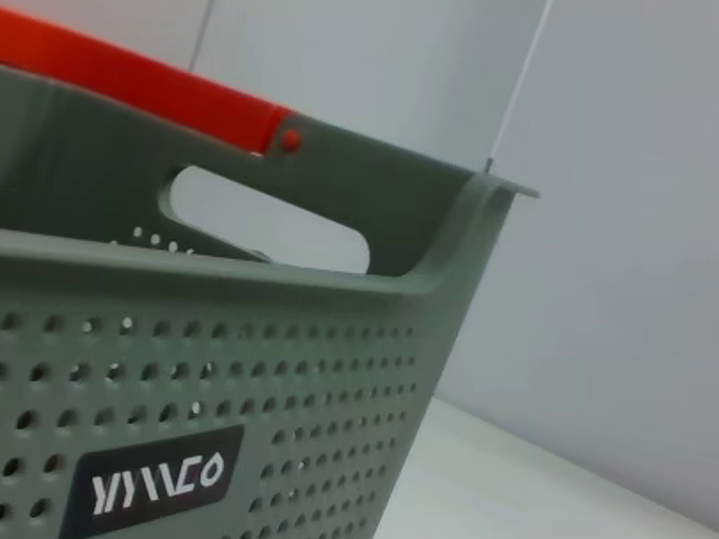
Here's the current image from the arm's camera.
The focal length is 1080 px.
<question>Compare the depth of point (588, 9) and point (386, 167). Which is farther?</question>
<answer>Point (588, 9)</answer>
<question>Depth reading at point (176, 13)?</question>
<answer>56.3 centimetres</answer>
<question>which is nearer, point (696, 538) or point (247, 516)</question>
<answer>Point (247, 516)</answer>
<question>Depth of point (299, 392) from the viewer?</question>
<answer>29.1 centimetres</answer>
<question>How far does point (478, 112) lie from the point of view of this shot?</question>
<answer>85.9 centimetres</answer>
<question>How long would a straight line from point (478, 112) to point (247, 516) be?</question>
<answer>61.2 centimetres</answer>
